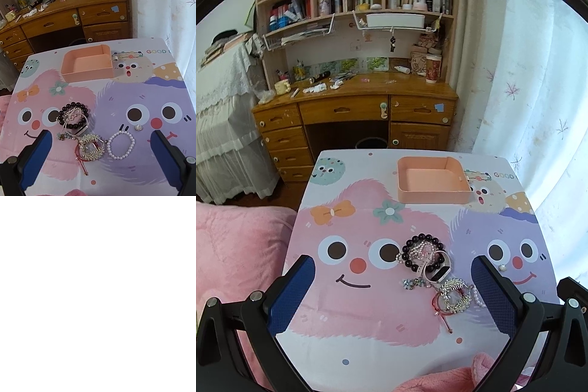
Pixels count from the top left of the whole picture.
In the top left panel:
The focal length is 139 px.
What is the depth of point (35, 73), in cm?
54.8
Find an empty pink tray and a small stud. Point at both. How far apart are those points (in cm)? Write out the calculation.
Empty pink tray: at (87, 73), depth ~ 44.4 cm
Small stud: at (138, 127), depth ~ 35.2 cm
Gap in the image plane ~ 21.4 cm
Depth gap = 44.4 - 35.2 = 9.2 cm
Distance = sqrt(gap in the image plane**2 + depth gap**2) = sqrt(21.4**2 + 9.2**2) = 23.3 cm
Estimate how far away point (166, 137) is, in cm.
32.5
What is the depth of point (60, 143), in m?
0.362
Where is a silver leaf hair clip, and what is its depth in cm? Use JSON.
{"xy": [92, 146], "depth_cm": 34.7}
